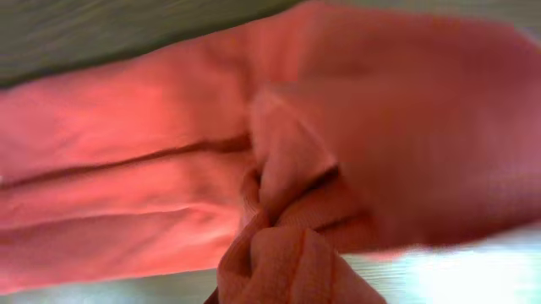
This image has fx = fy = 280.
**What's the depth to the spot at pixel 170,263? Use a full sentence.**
The z-distance from the camera to the spot at pixel 170,263 is 20.7 centimetres.

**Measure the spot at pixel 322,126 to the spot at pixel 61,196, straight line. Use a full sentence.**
Taking depth into account, the spot at pixel 322,126 and the spot at pixel 61,196 are 19.1 centimetres apart.

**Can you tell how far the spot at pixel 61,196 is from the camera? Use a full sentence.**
In this image, the depth of the spot at pixel 61,196 is roughly 19.6 centimetres.

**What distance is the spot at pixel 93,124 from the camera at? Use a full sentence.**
The depth of the spot at pixel 93,124 is 17.3 centimetres.

